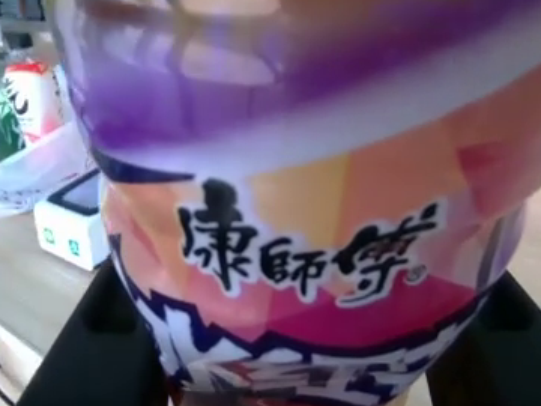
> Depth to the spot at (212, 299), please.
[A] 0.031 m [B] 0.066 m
B
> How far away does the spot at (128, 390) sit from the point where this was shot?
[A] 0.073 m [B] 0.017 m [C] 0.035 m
A
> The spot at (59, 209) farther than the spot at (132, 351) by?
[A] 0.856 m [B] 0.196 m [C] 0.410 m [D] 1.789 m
C
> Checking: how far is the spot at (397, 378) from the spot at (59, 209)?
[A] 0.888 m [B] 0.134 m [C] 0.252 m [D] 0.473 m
D
